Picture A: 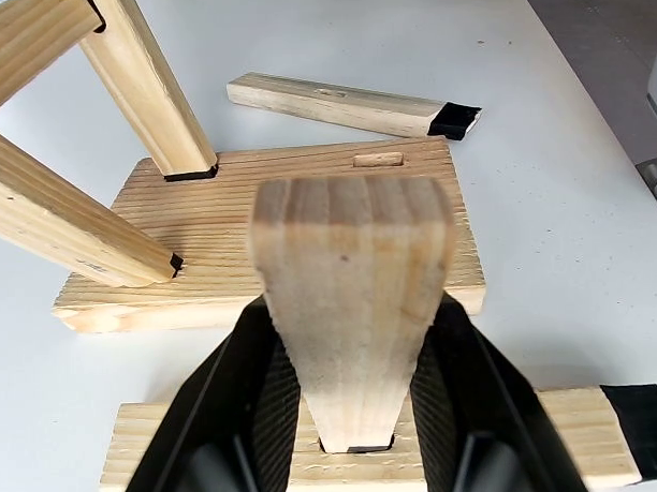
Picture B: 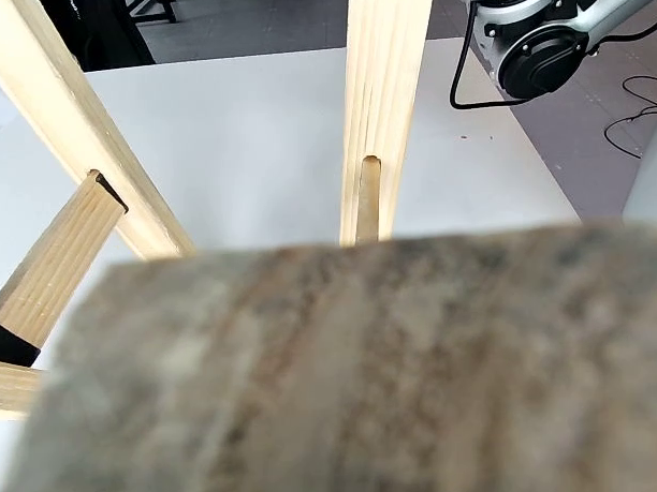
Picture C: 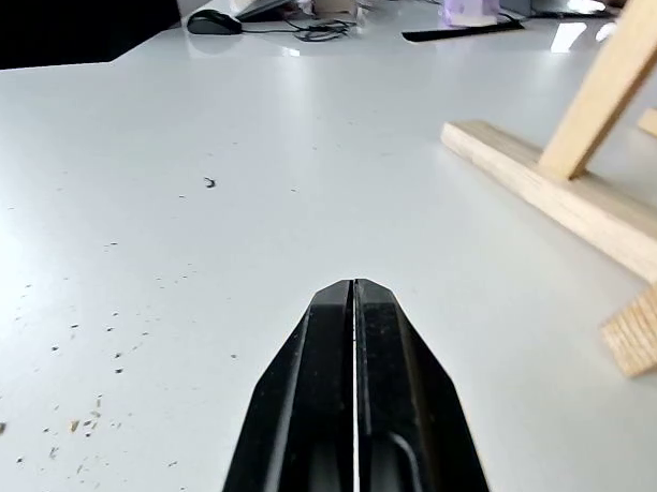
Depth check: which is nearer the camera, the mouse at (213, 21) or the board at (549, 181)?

The board.

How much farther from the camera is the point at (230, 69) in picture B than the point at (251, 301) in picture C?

42.1 centimeters.

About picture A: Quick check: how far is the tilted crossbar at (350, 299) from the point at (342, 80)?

About 34.2 centimeters.

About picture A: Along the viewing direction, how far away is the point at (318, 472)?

About 11.0 centimeters.

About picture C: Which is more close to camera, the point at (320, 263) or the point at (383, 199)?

The point at (320, 263).

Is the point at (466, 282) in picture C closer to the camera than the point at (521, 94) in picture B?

Yes.

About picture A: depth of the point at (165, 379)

About 17.0 centimeters.

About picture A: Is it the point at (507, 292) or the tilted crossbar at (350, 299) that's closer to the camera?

The tilted crossbar at (350, 299).

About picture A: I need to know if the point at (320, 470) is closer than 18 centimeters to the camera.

Yes.

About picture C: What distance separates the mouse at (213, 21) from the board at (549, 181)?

About 68.2 centimeters.

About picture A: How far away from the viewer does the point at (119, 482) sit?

About 13.0 centimeters.

